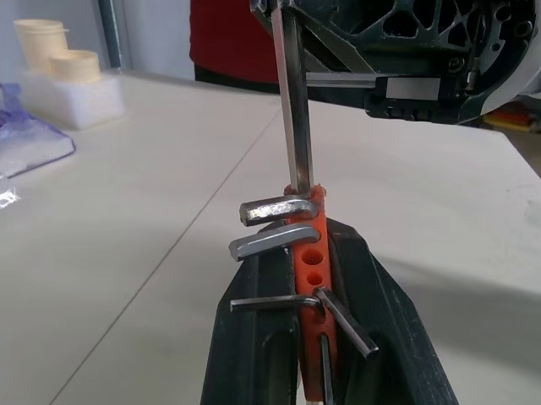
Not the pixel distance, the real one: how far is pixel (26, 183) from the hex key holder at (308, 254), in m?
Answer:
About 0.368 metres apart.
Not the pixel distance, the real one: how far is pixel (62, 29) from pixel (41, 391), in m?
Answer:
About 0.479 metres apart.
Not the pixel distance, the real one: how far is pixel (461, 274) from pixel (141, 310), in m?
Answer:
About 0.255 metres apart.
